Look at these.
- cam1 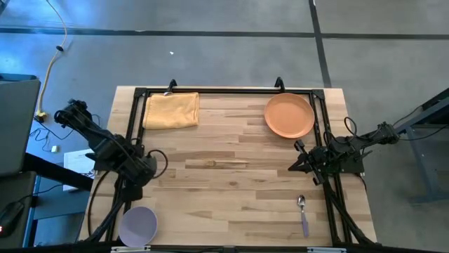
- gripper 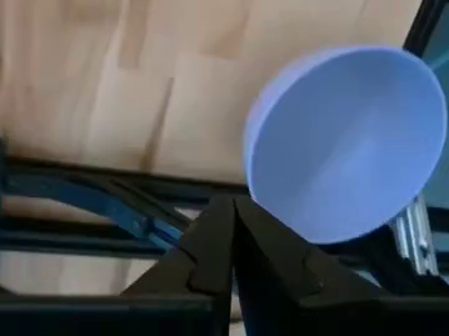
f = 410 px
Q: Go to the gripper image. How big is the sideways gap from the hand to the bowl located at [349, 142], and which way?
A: About 10.3 cm to the right.
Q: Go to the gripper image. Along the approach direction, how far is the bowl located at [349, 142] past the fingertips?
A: 19.9 cm more.
